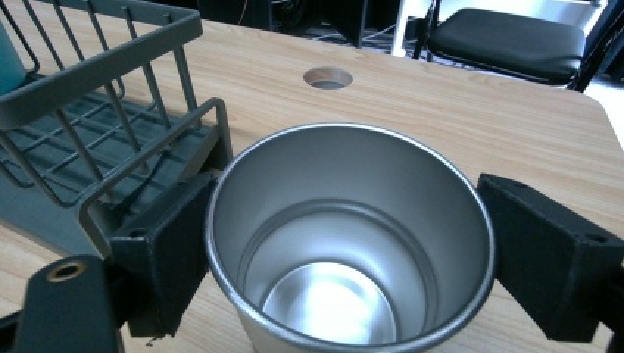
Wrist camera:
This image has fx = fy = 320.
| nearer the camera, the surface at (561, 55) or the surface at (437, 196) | surface at (437, 196) |
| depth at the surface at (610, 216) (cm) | 19.6 |
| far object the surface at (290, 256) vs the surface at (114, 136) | surface at (114, 136) |
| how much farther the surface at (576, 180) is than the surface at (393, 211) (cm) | 10.0 |
